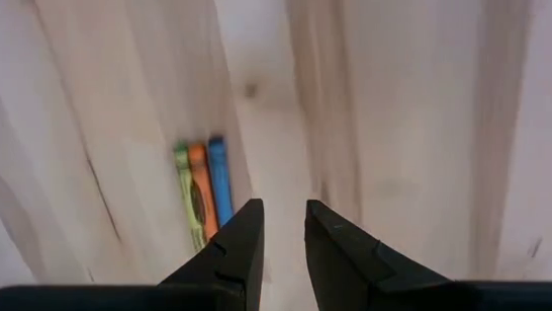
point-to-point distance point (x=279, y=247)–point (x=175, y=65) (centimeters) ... 12
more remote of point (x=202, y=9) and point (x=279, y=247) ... point (x=279, y=247)
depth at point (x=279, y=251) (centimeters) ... 20
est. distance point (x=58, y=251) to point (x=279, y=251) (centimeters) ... 16
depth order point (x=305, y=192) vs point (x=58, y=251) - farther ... point (x=58, y=251)
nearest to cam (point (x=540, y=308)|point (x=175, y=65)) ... point (x=540, y=308)
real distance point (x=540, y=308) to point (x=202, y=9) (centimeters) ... 15
